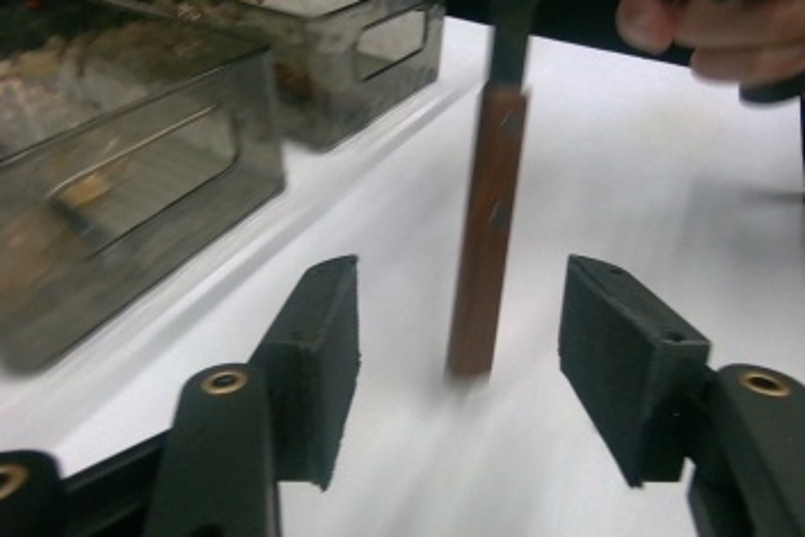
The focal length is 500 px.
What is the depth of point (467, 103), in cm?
35.8
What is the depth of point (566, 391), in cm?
18.9
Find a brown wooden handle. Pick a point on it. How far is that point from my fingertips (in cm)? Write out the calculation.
Where the fingertips would meet: at (458, 296), depth ≈ 11.4 cm
Brown wooden handle: at (501, 99), depth ≈ 13.7 cm
Forward = object depth − fingertip depth = 13.7 − 11.4 = 2.3 cm
Right of the fingertips ≈ 1.4 cm
Down from the fingertips ≈ -5.3 cm
Straight-line distance = √(forward² + right² + down²) = √(2.3² + 1.4² + (-5.3)²) = 5.9 cm
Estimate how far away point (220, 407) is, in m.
0.061
